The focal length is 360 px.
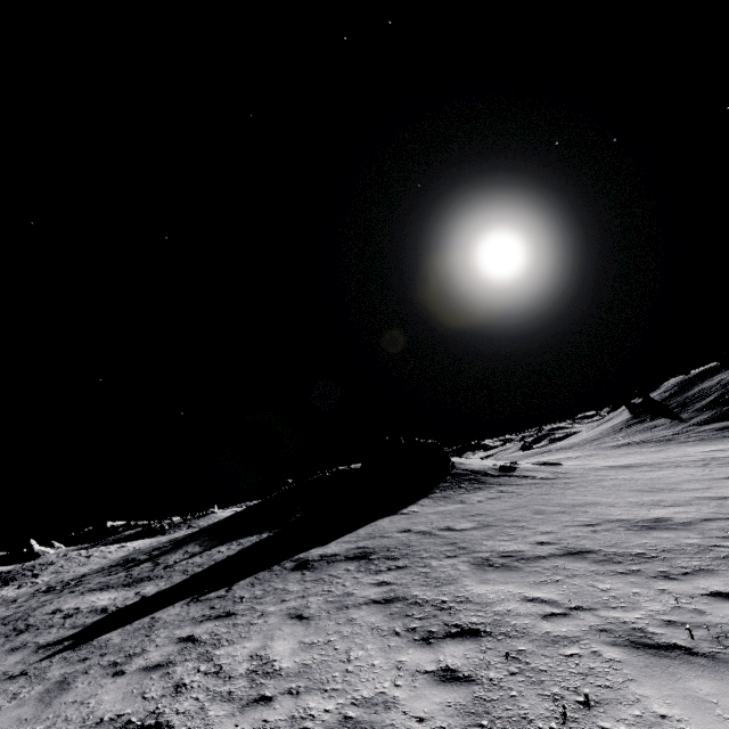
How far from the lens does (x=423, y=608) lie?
20.8 feet

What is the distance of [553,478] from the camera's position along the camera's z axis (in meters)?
20.3

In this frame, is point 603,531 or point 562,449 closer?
point 603,531

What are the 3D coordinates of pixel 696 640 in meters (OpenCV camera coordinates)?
(3.76, 3.13, 4.12)

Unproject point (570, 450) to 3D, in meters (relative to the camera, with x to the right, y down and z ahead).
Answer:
(29.00, 12.13, 51.41)

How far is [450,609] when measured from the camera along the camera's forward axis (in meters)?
6.06

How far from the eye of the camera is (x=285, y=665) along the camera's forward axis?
527cm

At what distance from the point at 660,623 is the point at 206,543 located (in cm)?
2157

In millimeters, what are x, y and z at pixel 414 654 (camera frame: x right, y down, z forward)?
(667, 3902, 4906)

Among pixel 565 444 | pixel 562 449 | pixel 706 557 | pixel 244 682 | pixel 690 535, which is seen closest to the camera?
pixel 244 682

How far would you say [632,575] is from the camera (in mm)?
6211

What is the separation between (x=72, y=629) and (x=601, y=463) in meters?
31.5

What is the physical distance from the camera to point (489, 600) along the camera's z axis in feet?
20.1

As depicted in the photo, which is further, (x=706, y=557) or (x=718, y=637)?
(x=706, y=557)

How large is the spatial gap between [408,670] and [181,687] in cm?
340

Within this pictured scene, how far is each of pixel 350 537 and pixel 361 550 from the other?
2.52 m

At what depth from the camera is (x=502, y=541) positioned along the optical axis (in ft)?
32.0

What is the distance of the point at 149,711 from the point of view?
190 inches

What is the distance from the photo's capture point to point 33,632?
10562 millimetres

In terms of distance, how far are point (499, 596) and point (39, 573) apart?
42447 mm

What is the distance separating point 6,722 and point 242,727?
4.42m

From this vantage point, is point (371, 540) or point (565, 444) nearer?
point (371, 540)

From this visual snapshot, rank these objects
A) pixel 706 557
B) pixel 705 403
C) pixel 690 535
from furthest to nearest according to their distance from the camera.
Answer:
pixel 705 403 → pixel 690 535 → pixel 706 557
